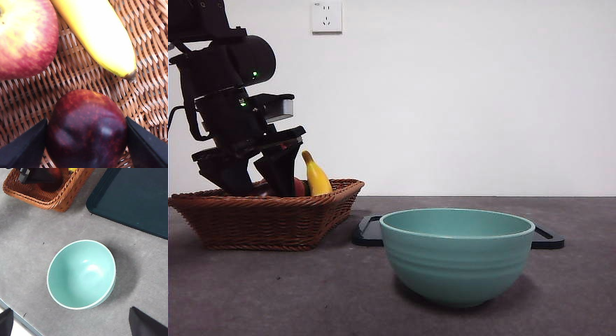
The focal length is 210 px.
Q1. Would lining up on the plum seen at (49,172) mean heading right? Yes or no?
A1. no

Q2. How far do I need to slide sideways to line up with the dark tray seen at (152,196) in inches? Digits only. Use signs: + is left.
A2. -6.0

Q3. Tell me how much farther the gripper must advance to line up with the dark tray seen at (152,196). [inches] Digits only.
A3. 12.5

